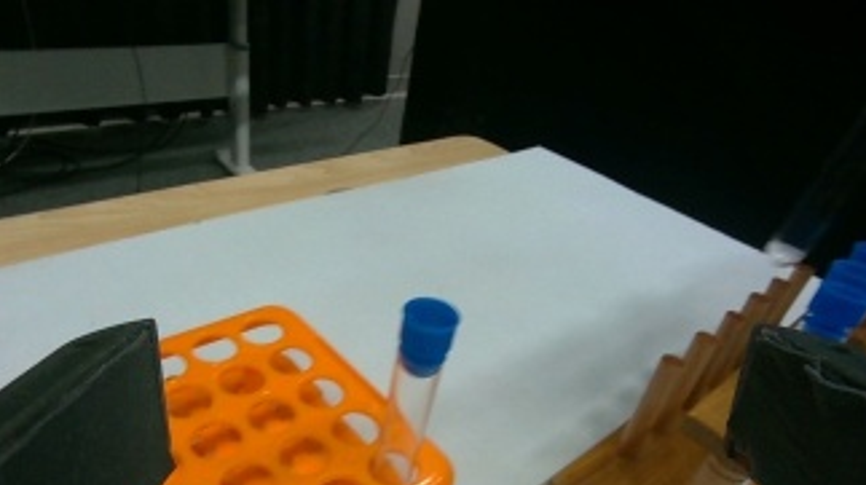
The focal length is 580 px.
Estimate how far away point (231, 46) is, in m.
1.643
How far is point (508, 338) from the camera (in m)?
0.358
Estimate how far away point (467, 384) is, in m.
0.319
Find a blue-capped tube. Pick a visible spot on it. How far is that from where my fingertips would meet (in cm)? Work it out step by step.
Where the fingertips would meet: at (441, 361), depth: about 11.4 cm
Blue-capped tube: at (427, 325), depth: about 16.2 cm
Ahead = object depth - fingertip depth = 16.2 - 11.4 = 4.8 cm
Right of the fingertips: about 0.0 cm
Down from the fingertips: about -0.7 cm
Straight-line distance = sqrt(ahead^2 + right^2 + down^2) = sqrt(4.8^2 + 0.0^2 + (-0.7)^2) = 4.9 cm
